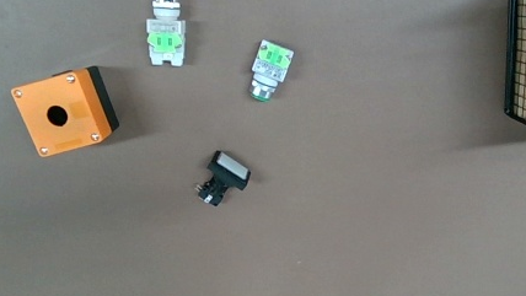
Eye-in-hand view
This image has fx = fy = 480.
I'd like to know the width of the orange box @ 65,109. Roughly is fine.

Approximately 9 centimeters.

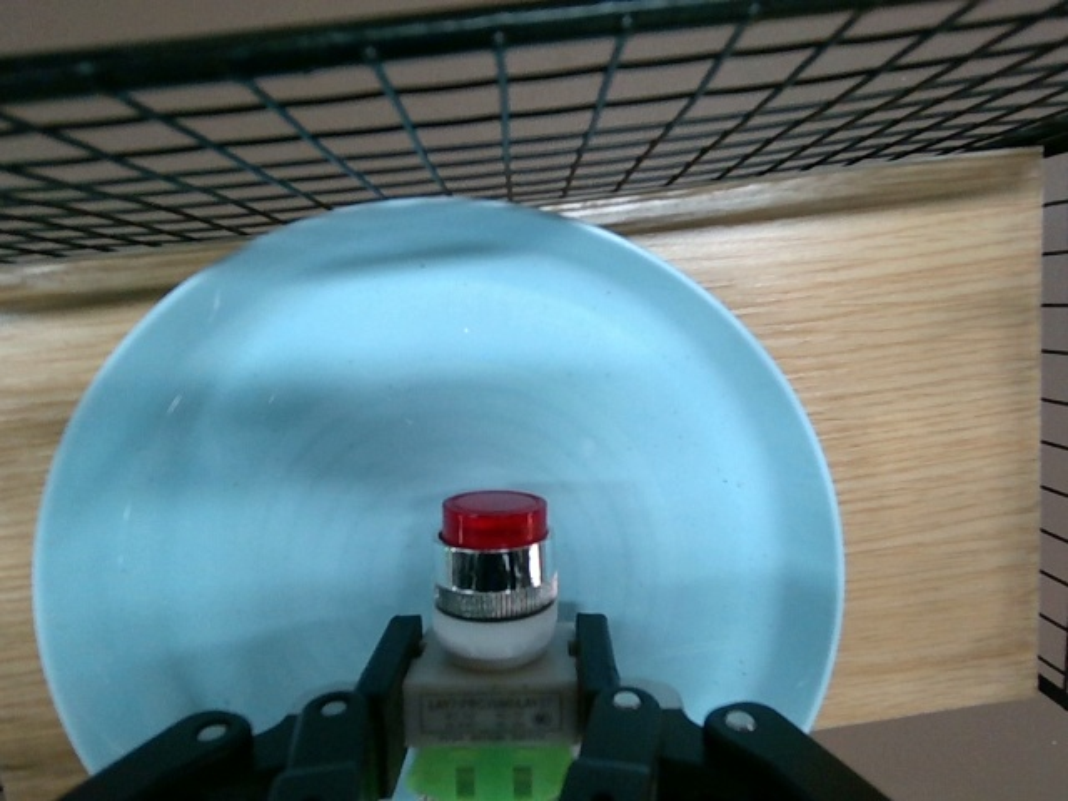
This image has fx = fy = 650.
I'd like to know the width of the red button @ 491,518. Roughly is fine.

Approximately 2 centimeters.

